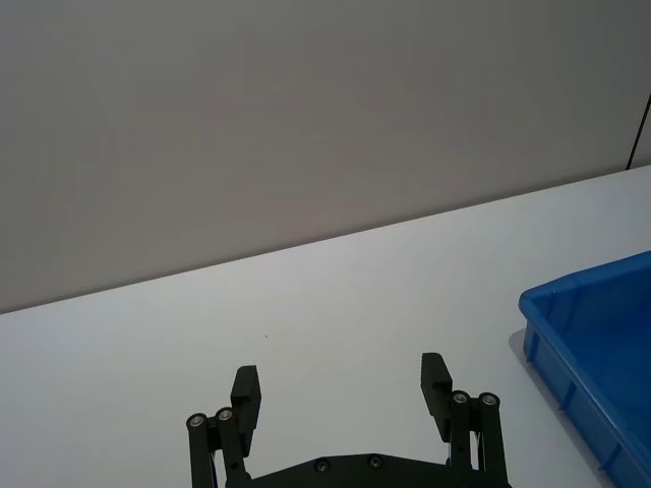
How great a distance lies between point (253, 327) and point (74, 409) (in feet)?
0.647

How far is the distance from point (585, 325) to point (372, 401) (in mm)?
206

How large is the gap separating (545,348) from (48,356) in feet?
1.720

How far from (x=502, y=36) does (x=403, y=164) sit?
167 mm

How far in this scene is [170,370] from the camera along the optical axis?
0.424m

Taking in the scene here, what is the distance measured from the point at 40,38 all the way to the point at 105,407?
0.354 metres

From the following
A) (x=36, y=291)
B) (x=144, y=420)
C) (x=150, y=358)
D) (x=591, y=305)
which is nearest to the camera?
(x=591, y=305)

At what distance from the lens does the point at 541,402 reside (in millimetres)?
333

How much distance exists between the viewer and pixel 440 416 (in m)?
0.154

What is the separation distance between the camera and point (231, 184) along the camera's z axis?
47.1cm

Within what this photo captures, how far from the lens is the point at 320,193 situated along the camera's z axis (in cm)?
49.7

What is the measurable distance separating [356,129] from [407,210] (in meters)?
0.139

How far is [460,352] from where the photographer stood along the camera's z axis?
38.2 centimetres

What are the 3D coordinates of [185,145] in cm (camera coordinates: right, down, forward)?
(-15.3, -10.0, 43.3)

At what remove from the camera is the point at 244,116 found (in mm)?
423

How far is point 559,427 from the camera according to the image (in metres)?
0.316

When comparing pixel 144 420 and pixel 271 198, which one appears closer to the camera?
pixel 144 420

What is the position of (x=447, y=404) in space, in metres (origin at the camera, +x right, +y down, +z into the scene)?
(0.047, 0.065, 0.156)

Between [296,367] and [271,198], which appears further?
[271,198]

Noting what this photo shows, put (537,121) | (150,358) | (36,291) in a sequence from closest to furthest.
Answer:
(150,358), (537,121), (36,291)

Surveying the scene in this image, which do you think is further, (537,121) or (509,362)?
(537,121)

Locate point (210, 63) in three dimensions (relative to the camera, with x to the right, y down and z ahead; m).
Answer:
(-0.113, -0.169, 0.385)

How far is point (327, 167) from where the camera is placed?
474 millimetres
